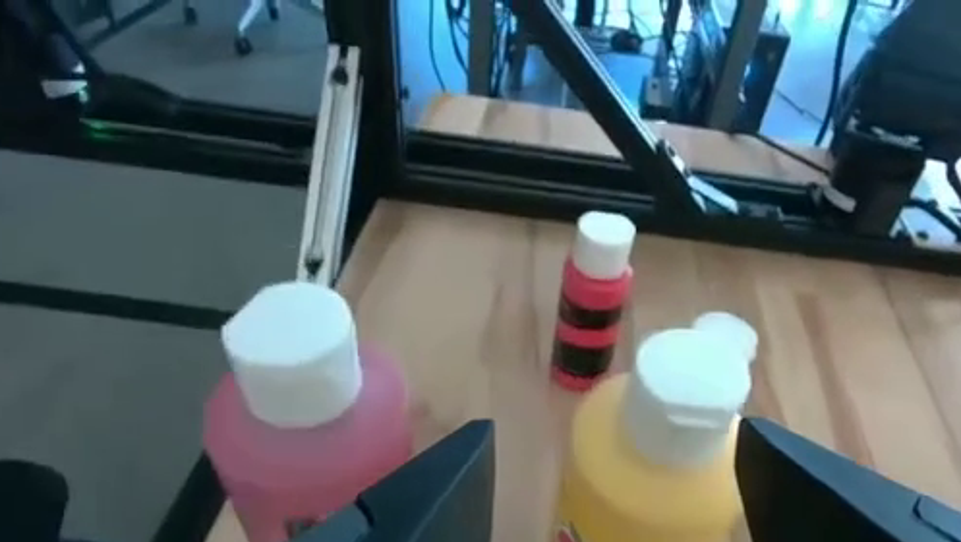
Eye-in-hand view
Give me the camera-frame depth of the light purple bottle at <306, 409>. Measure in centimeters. Somewhere near 14.1 centimeters.
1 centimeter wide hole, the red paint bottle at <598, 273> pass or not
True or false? false
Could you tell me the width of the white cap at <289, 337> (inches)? Maybe 1.0 inches.
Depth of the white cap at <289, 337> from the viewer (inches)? 5.3 inches from the camera.
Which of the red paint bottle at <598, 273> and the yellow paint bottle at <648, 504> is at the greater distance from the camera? The red paint bottle, by depth.
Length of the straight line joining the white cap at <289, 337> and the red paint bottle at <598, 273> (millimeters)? My estimate is 180 millimeters.
